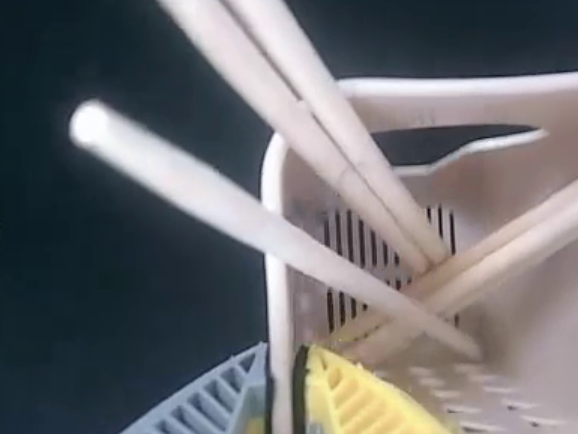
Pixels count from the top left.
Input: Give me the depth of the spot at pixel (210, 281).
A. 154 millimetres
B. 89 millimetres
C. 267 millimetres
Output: C
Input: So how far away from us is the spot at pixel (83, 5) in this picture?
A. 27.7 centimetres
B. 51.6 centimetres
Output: A
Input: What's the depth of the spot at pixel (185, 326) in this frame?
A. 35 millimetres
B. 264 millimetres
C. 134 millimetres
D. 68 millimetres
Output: B
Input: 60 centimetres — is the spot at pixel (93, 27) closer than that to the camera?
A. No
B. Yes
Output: B
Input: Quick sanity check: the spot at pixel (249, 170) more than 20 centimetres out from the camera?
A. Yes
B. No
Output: A
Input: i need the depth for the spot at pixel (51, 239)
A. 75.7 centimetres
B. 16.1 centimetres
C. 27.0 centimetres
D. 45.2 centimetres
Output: C
